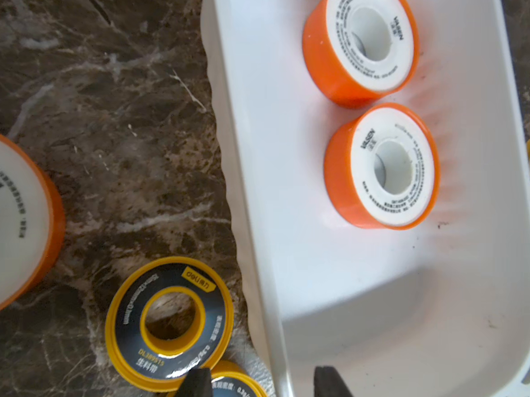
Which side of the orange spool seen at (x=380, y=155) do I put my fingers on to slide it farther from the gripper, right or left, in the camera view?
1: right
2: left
2
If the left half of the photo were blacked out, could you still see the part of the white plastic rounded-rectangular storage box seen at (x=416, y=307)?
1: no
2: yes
2
